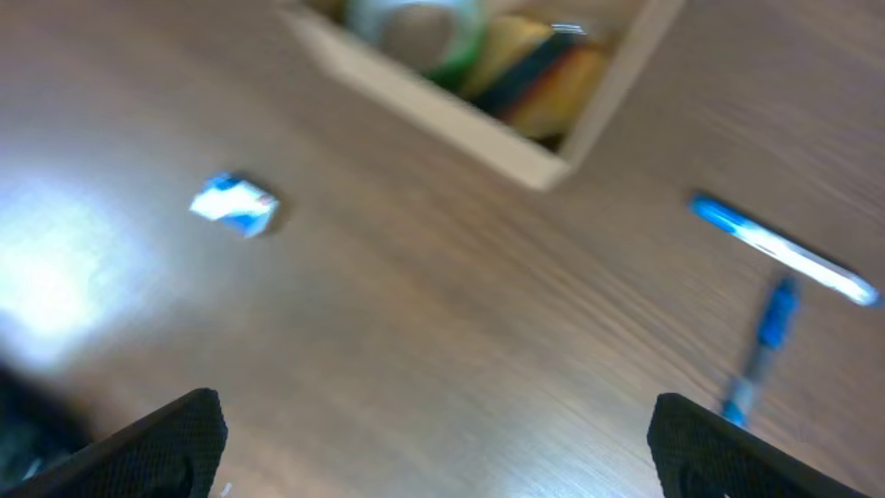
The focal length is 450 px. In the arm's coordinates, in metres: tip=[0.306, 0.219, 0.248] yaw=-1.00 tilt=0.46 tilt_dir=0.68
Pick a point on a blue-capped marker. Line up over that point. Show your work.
Blue-capped marker: pixel (708, 208)
Going straight down, the gripper lands at: (457, 302)
Gap right in the picture ≈ 0.185 m
Gap up in the picture ≈ 0.073 m
Picture right, in the arm's axes = (cos(yaw), sin(yaw)) = (cos(-1.00), sin(-1.00)) = (0.540, -0.841)
Picture up, in the arm's axes = (-sin(yaw), cos(yaw)) = (0.841, 0.540)
Move = gap right · picture right + gap up · picture up = 0.185 · (0.540, -0.841) + 0.073 · (0.841, 0.540) = (0.161, -0.116) m
New position = tip + move = (0.306, 0.219) + (0.161, -0.116) = (0.467, 0.103) m
Length of the move = √(0.161² + (-0.116)²) = 0.198 m
Lined up before the move (within 0.02 m)? 0.198 ≥ 0.02, so no
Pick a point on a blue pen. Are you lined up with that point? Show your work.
Blue pen: pixel (784, 296)
Going straight down, the gripper lands at: (457, 302)
Gap right in the picture ≈ 0.243 m
Gap up in the picture ≈ 0.008 m
Picture right, in the arm's axes = (cos(yaw), sin(yaw)) = (cos(-1.00), sin(-1.00)) = (0.540, -0.841)
Picture up, in the arm's axes = (-sin(yaw), cos(yaw)) = (0.841, 0.540)
Move = gap right · picture right + gap up · picture up = 0.243 · (0.540, -0.841) + 0.008 · (0.841, 0.540) = (0.138, -0.200) m
New position = tip + move = (0.306, 0.219) + (0.138, -0.200) = (0.444, 0.019) m
Length of the move = √(0.138² + (-0.200)²) = 0.243 m
Lined up (within 0.02 m)? 0.243 ≥ 0.02, so no
